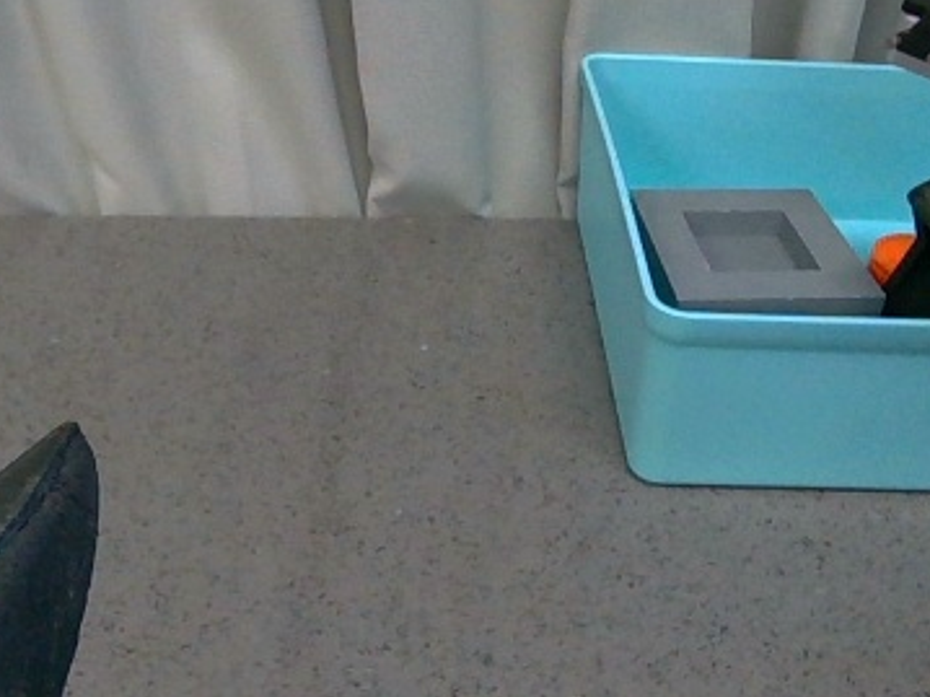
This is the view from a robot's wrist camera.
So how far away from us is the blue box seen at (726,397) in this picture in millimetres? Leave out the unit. 413
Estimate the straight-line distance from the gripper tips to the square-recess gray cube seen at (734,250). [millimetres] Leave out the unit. 398
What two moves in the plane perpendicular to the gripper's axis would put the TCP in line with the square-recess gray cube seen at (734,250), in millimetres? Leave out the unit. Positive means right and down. [136, 167]
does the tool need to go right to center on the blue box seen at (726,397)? yes
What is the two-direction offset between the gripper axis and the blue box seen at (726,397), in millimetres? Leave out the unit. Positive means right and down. [114, 188]
